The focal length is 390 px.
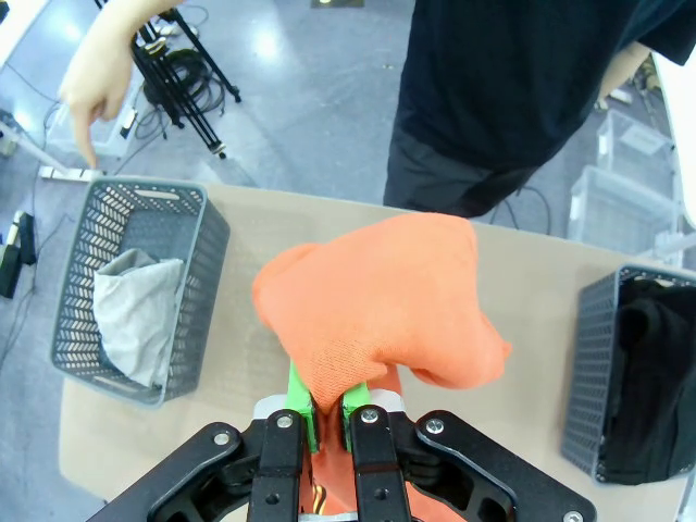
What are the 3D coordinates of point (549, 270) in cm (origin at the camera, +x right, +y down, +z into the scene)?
(32.0, -0.1, 57.1)

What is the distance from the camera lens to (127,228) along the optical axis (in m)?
0.62

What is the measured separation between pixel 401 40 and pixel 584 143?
1.01 meters

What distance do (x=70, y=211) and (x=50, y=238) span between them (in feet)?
0.59

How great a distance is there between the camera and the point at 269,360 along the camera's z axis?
1.871 feet

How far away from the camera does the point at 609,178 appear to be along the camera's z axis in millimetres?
1349

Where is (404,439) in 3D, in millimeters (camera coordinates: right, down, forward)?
(15, 45, 99)

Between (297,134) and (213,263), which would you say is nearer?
(213,263)

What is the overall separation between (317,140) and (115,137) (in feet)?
3.16

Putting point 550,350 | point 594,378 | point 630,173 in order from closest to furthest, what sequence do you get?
point 594,378, point 550,350, point 630,173

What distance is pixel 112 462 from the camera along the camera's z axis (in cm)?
54.8

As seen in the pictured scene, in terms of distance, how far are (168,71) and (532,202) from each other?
148.9 centimetres

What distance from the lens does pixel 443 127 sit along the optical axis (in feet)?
1.98

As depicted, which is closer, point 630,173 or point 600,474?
point 600,474

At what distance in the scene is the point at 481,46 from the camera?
1.331 feet

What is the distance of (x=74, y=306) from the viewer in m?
0.52

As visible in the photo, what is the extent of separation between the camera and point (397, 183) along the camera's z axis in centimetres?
89.0
